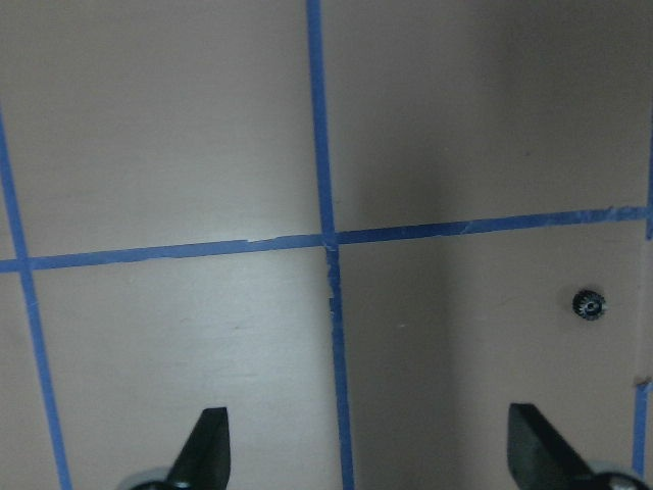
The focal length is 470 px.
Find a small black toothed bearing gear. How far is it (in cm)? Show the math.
Position in the image: (590, 306)
Edges: (575, 298), (603, 312)
Apparent size = √((603 - 575)² + (312 - 298)²) = 31 px
Physical size ≈ 2.3 cm
Distance = focal length · physical size / apparent size = 470 · 2.3 / 31 = 34.9 cm
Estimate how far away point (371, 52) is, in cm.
31.3
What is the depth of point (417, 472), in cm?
37.2
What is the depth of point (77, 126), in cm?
32.3
